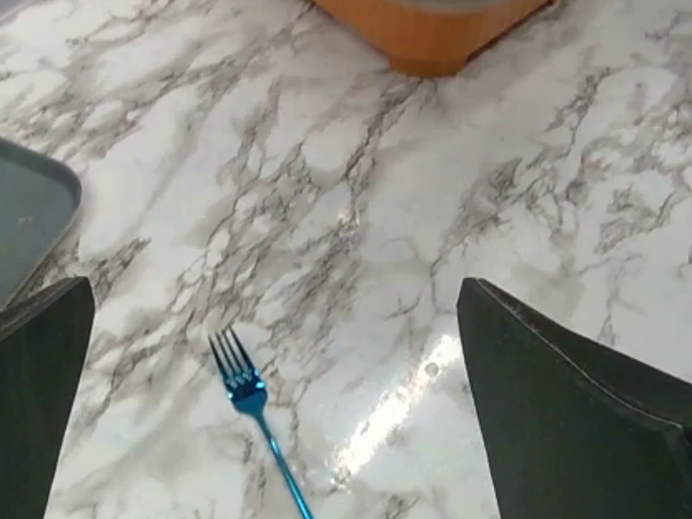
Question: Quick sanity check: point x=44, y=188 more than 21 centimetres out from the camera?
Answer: yes

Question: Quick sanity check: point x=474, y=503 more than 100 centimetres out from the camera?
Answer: no

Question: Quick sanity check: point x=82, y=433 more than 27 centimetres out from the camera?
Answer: yes

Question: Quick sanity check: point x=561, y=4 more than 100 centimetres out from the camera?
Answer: no

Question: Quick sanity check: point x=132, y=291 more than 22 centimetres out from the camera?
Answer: yes

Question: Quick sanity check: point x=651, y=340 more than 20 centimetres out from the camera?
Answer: yes

